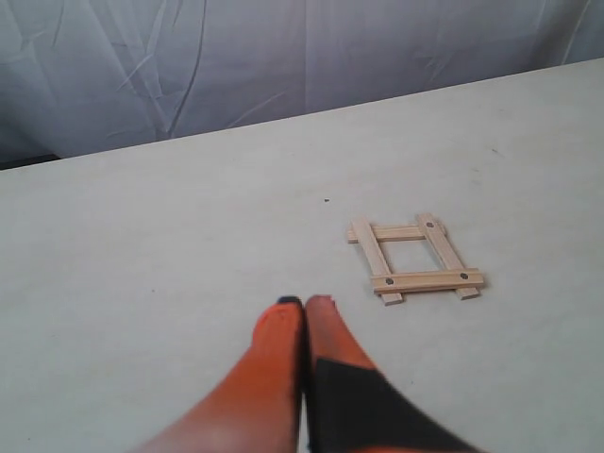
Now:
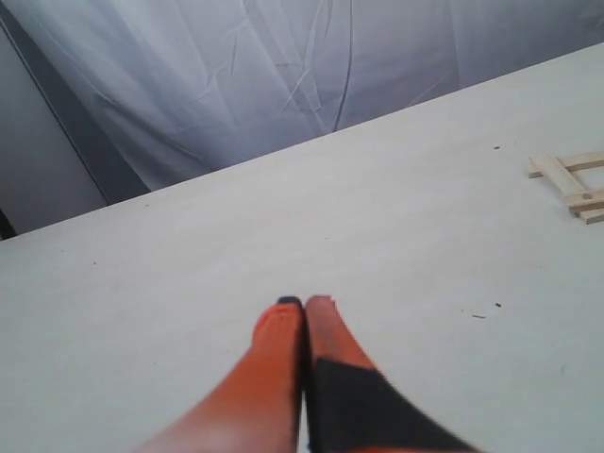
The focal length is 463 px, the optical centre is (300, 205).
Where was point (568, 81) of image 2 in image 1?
[393, 132]
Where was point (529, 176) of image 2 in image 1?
[348, 241]
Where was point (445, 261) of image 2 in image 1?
hidden
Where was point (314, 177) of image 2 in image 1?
[146, 201]
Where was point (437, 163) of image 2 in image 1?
[272, 208]
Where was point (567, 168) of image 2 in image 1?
[378, 240]
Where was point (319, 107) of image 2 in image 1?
[160, 96]
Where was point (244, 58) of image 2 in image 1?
[73, 30]
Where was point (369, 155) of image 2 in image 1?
[208, 182]
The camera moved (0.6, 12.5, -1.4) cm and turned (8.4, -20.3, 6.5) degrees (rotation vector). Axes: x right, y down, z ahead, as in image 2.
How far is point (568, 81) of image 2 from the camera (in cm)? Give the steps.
In image 1: (393, 132)
Lens distortion: small
With the camera's turn undone = (393, 132) rotated by (-8.4, 20.3, -6.5) degrees = (576, 174)
Disparity in y = 174 - 81 = 93 px
Pixels from centre = 174 - 205 = -31 px
Depth = (focal length × move down - pixels from centre × move ahead) / disparity = (463 × 12.5 - (-31) × (-1.4)) / 93 = (5787.5 - 43.4) / 93 = 5744.1 / 93 = 61.8 cm
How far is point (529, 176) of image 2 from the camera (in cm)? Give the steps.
In image 1: (348, 241)
Lens distortion: small
With the camera's turn undone = (348, 241) rotated by (-8.4, 20.3, -6.5) degrees = (540, 302)
Disparity in y = 302 - 176 = 126 px
Pixels from centre = 302 - 205 = 97 px
Depth = (focal length × move down - pixels from centre × move ahead) / disparity = (463 × 12.5 - 97 × (-1.4)) / 126 = (5787.5 - (-135.8)) / 126 = 5923.3 / 126 = 47.0 cm
